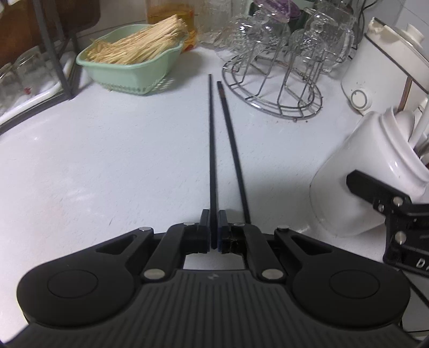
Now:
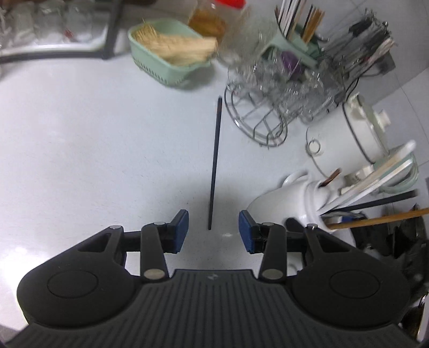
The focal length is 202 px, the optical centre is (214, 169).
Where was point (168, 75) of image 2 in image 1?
[139, 80]
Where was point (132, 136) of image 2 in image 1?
[113, 171]
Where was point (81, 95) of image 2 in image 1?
[51, 146]
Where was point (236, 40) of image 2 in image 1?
[210, 15]
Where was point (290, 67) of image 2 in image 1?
[282, 7]
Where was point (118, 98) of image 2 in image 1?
[89, 133]
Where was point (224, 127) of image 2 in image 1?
[239, 114]
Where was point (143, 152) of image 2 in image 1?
[130, 188]
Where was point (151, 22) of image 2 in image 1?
[102, 38]
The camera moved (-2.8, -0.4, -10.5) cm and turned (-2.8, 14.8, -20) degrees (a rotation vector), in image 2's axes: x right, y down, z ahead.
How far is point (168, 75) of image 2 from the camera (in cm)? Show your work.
Same point in image 1: (139, 80)
Lens distortion: too large to triangulate
Depth ≈ 29.0 cm
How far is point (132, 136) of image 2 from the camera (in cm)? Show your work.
Same point in image 1: (113, 171)
Lens distortion: too large to triangulate
Depth ≈ 26.2 cm
